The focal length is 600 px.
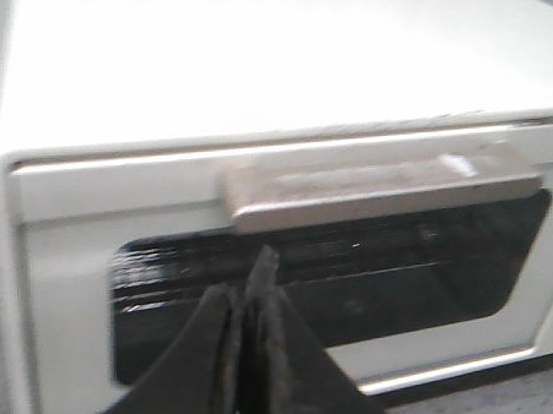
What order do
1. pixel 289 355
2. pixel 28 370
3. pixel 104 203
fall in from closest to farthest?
pixel 289 355 → pixel 104 203 → pixel 28 370

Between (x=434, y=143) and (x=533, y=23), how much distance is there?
0.593 feet

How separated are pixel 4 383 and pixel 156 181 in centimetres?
21.7

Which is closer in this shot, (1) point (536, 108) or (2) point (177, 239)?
(2) point (177, 239)

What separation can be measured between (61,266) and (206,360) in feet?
0.579

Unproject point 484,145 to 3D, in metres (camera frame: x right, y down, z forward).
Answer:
(0.092, -0.028, 0.272)

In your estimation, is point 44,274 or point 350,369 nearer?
point 44,274

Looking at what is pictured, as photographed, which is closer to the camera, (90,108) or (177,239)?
(90,108)

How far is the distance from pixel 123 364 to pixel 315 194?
132 millimetres

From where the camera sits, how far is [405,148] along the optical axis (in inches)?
10.02

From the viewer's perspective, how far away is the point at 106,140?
0.214 m

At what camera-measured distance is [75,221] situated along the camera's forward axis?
23.2cm

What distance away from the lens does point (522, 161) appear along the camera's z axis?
262mm

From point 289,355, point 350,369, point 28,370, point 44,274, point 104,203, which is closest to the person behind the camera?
point 289,355

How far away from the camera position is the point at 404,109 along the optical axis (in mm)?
257

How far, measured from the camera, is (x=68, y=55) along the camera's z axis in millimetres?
276

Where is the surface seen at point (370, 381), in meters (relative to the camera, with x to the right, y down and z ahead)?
(0.054, 0.099, 0.349)

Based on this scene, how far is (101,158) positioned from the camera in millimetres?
221

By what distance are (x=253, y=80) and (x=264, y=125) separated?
4.5cm

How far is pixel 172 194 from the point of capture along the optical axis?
233 mm

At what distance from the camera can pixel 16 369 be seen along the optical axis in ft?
0.862

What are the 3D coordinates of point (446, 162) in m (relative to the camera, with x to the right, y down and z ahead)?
(0.072, -0.019, 0.257)

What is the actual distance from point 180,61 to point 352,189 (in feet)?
0.355
